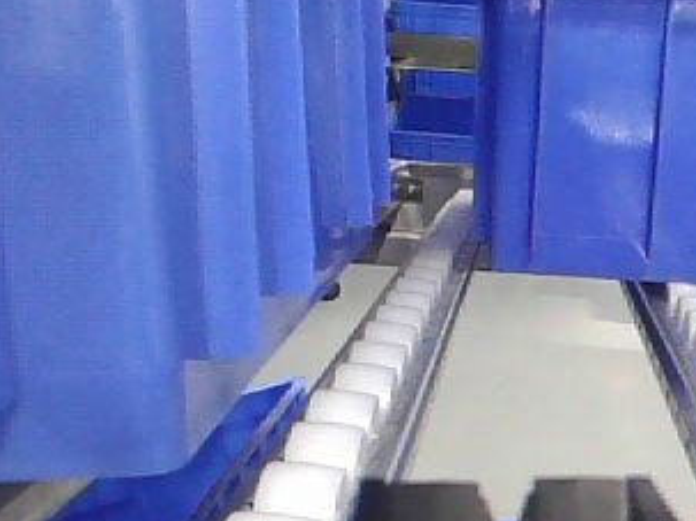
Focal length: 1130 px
Input: Can you estimate how far pixel (651,60) is from pixel (136,49)?
Options: 40.1 cm | 25.5 cm
Output: 40.1 cm
Input: distance camera pixel (244,315)
Options: 61.8 cm | 28.8 cm
Output: 28.8 cm
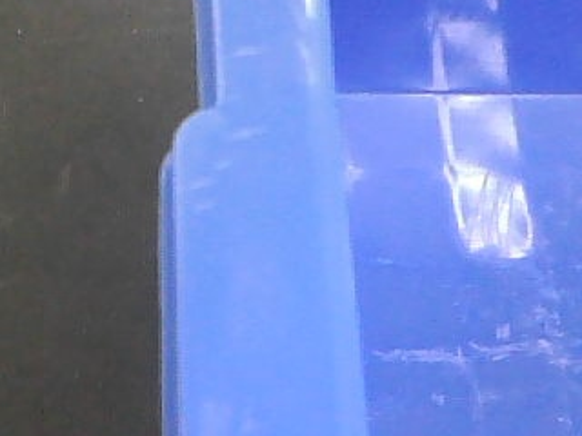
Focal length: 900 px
Input: Can you estimate how far pixel (164,360) is from pixel (466,333)?
Options: 20.5 cm | 3.0 cm | 10.8 cm | 5.7 cm
Output: 20.5 cm
Input: distance camera pixel (164,360)
Options: 10.1 cm | 5.2 cm
Output: 10.1 cm
